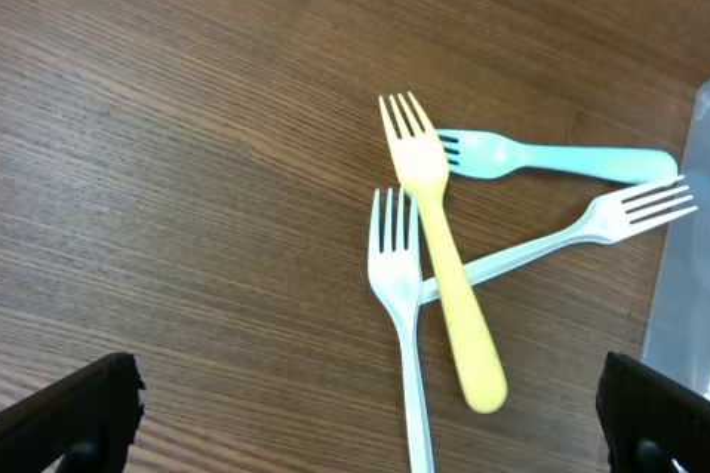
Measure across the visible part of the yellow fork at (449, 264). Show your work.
Real size ≈ 16.1 cm
Endpoints: (401, 95), (491, 412)
Apparent size = √((491 - 401)² + (412 - 95)²) = 330 px
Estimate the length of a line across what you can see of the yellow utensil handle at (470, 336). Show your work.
Real size ≈ 10.2 cm
Endpoints: (432, 204), (491, 410)
Apparent size = √((491 - 432)² + (410 - 204)²) = 214 px
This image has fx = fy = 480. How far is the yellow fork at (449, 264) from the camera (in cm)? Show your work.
Depth = focal length × real size / apparent size = 480 × 16.1 / 330 = 23.4 cm
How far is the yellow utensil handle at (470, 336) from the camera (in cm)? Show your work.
Depth = focal length × real size / apparent size = 480 × 10.2 / 214 = 22.9 cm
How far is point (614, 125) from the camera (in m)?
0.282
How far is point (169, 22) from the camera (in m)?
0.235
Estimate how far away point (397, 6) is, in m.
0.265
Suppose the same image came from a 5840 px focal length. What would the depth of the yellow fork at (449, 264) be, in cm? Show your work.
Depth = focal length × real size / apparent size = 5840 × 16.1 / 330 = 284.9 cm
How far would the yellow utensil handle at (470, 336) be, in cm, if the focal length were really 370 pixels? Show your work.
Depth = focal length × real size / apparent size = 370 × 10.2 / 214 = 17.6 cm
